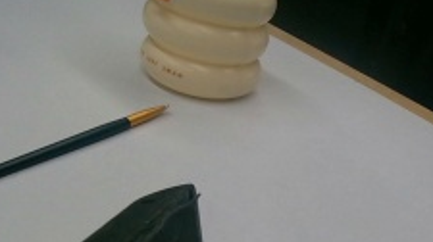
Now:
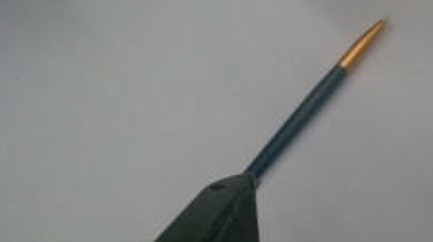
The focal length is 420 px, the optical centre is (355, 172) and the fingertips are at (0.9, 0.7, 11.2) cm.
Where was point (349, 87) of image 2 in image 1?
[128, 134]
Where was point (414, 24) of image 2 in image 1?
[187, 114]
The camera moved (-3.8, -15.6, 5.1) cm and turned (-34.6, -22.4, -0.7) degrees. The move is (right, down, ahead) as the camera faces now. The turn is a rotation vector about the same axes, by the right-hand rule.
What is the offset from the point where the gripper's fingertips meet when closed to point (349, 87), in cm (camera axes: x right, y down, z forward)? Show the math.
Same point in image 1: (128, 134)
Lens distortion: small
Without the rotation = (128, 134) rotated by (34.6, 22.4, 0.7) degrees = (285, -154)
Disparity in y = -154 - 87 = -241 px
Pixels from centre = -154 - 172 = -326 px
Depth = (focal length · move down - pixels from centre · move ahead) / disparity = (420 · (-15.6) - (-326) · 5.1) / (-241) = (-6552 - (-1662.6)) / (-241) = -4889.4 / (-241) = 20.3 cm
Right of the camera = (x - centre x) · depth / focal length = (349 - 355) · 20.3 / 420 = -0.3 cm
Down from the camera = (y - centre y) · depth / focal length = (87 - 172) · 20.3 / 420 = -4.1 cm
From the fingertips = (right, down, depth) - fingertips = (-0.3, -4.1, 20.3) - (0.9, 0.7, 11.2) = (-1.2, -4.8, 9.1) cm
Would closing now pinch that exact spot? no
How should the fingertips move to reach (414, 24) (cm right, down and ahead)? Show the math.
Same point in image 1: (187, 114)
Lens distortion: small
Without the rotation = (187, 114) rotated by (34.6, 22.4, 0.7) degrees = (343, -195)
Disparity in y = -195 - 24 = -219 px
Pixels from centre = -195 - 172 = -367 px
Depth = (focal length · move down - pixels from centre · move ahead) / disparity = (420 · (-15.6) - (-367) · 5.1) / (-219) = (-6552 - (-1871.7)) / (-219) = -4680.3 / (-219) = 21.4 cm
Right of the camera = (x - centre x) · depth / focal length = (414 - 355) · 21.4 / 420 = 3.0 cm
Down from the camera = (y - centre y) · depth / focal length = (24 - 172) · 21.4 / 420 = -7.5 cm
From the fingertips = (right, down, depth) - fingertips = (3.0, -7.5, 21.4) - (0.9, 0.7, 11.2) = (2.1, -8.2, 10.2) cm
Would closing now pinch that exact spot? no
